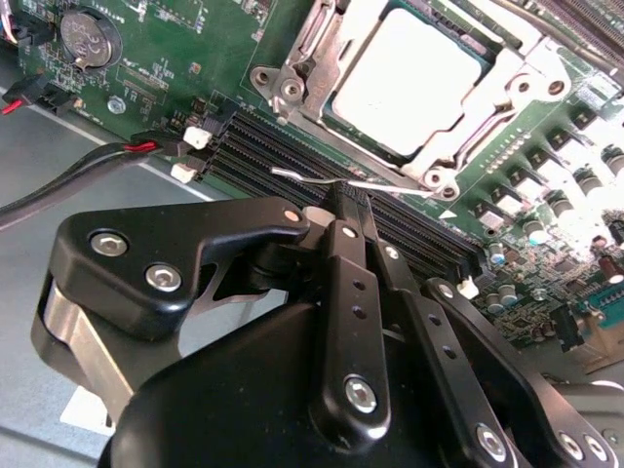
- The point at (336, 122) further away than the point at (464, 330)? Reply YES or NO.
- YES.
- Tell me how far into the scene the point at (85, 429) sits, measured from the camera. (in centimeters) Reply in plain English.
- Approximately 10.8 centimetres.
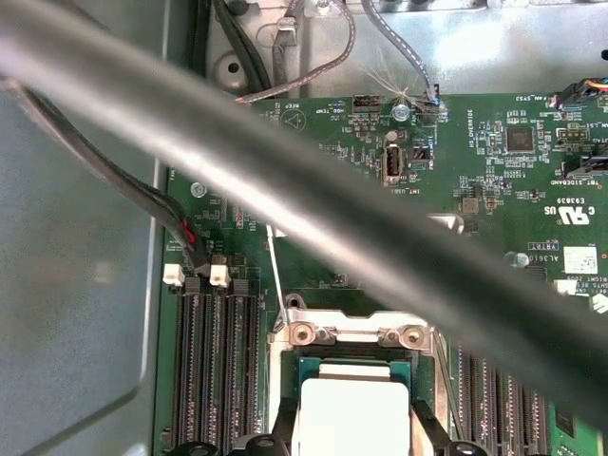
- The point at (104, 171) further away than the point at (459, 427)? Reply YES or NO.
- NO.
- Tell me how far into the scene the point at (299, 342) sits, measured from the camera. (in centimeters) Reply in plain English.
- Approximately 15.9 centimetres.
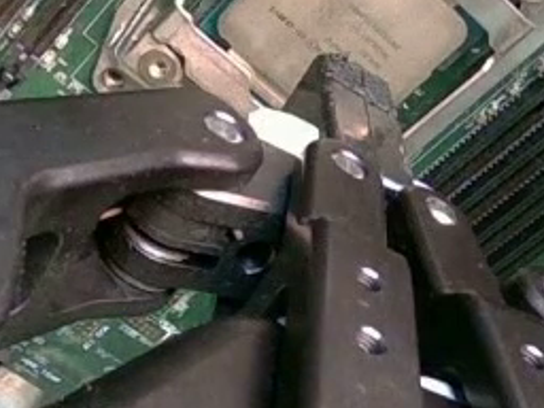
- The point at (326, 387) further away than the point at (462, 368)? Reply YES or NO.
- NO.
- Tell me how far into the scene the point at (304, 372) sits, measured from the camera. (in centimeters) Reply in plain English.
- Approximately 7.8 centimetres.
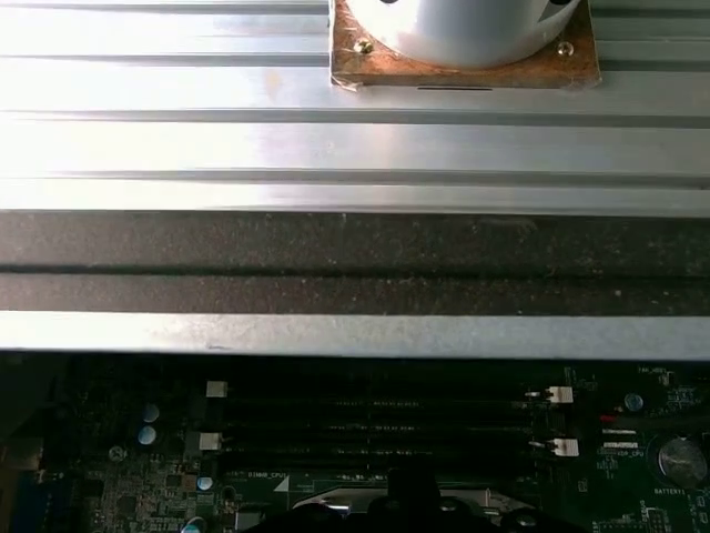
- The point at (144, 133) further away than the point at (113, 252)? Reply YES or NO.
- YES.
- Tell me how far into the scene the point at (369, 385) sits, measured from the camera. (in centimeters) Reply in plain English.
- Approximately 19.5 centimetres.
